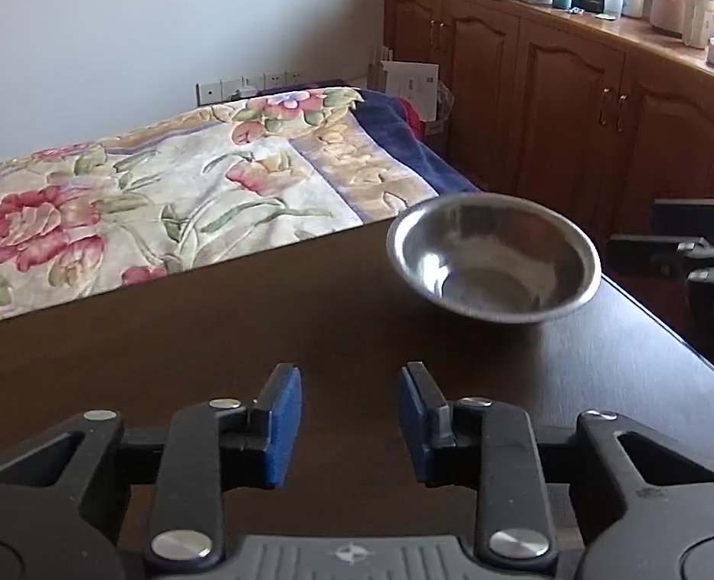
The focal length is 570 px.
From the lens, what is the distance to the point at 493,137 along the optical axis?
175.8 cm

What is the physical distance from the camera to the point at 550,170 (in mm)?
1563

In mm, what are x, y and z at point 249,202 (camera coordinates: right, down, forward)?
(-191, -154, 994)

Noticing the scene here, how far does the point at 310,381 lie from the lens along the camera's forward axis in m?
0.313

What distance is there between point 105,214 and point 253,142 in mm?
374

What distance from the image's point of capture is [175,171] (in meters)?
1.090

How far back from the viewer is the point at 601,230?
145.4cm

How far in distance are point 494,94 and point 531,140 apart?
0.688 feet

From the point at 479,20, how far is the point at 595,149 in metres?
0.588

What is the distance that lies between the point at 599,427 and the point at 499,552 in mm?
40

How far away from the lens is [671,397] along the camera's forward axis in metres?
0.299

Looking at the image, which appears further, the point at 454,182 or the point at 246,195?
the point at 454,182

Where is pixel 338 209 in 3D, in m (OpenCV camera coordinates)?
(-0.031, -0.140, 0.991)

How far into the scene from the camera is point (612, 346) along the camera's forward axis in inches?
13.15

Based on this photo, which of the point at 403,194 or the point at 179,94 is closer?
the point at 403,194

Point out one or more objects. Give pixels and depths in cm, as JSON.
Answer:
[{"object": "dark brown wooden desk", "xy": [119, 366], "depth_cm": 31.2}, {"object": "flower-patterned bed", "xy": [43, 213], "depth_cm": 95.5}]

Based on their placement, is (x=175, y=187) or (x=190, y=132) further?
(x=190, y=132)

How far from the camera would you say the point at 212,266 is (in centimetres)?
39.0
